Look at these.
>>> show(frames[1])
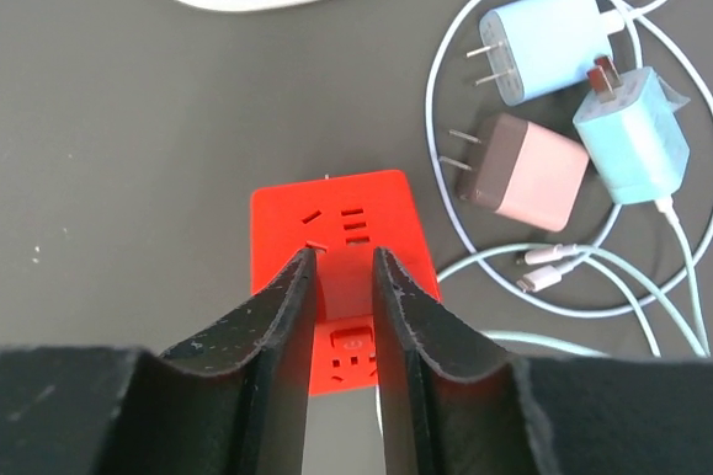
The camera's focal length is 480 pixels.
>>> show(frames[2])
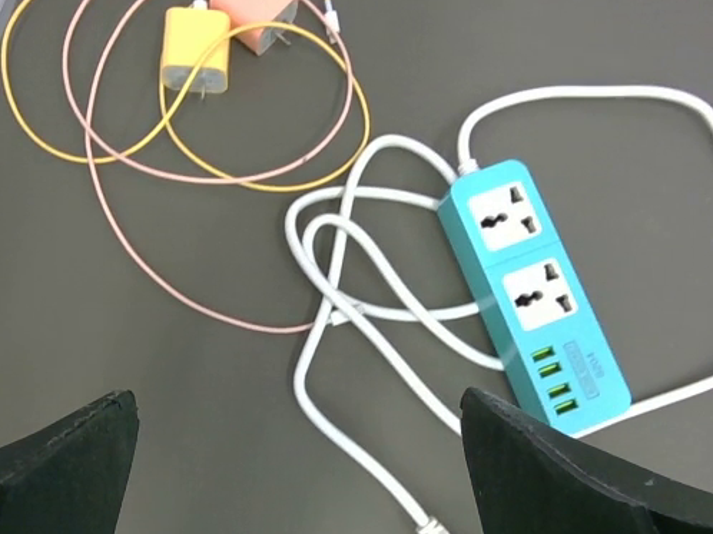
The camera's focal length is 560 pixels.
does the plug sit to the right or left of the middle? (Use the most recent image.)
Left
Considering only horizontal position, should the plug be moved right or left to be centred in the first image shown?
Left
